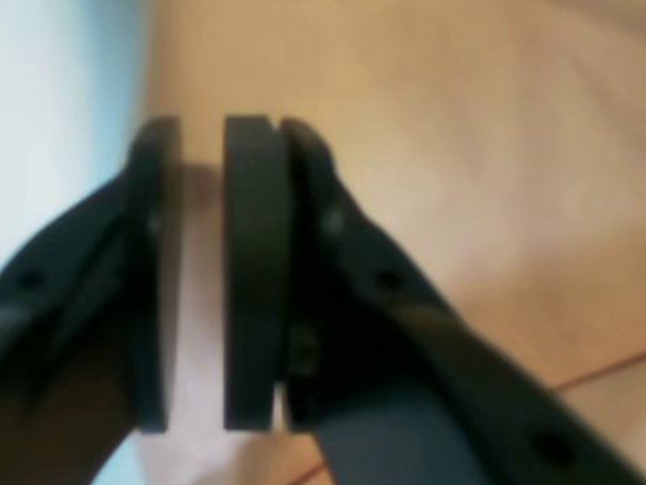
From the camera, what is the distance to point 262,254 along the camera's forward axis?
0.092 meters

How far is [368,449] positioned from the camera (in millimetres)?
87

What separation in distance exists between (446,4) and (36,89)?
89mm

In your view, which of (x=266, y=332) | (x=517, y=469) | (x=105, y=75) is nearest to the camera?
(x=517, y=469)

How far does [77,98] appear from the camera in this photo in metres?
0.153

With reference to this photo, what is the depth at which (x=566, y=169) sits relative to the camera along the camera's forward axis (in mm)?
150

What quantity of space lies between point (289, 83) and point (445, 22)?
34 millimetres

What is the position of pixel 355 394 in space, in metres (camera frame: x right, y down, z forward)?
(0.003, 0.018, 0.090)

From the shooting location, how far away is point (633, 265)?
0.492 ft

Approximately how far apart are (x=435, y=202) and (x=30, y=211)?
8.5cm

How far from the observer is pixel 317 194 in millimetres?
97

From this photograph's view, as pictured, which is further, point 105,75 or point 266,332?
point 105,75

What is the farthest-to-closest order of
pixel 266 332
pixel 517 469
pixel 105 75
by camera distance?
1. pixel 105 75
2. pixel 266 332
3. pixel 517 469

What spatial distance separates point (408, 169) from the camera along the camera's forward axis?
148 mm

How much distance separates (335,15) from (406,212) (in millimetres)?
44

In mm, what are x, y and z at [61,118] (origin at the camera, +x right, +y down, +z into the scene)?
(-58, -27, 153)

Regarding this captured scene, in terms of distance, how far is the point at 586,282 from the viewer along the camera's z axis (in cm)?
14.9

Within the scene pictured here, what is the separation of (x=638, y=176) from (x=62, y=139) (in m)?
0.117

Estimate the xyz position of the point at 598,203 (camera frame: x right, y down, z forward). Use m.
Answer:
(0.052, -0.008, 0.150)

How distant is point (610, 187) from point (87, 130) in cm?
10.7

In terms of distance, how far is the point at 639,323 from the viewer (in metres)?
0.151
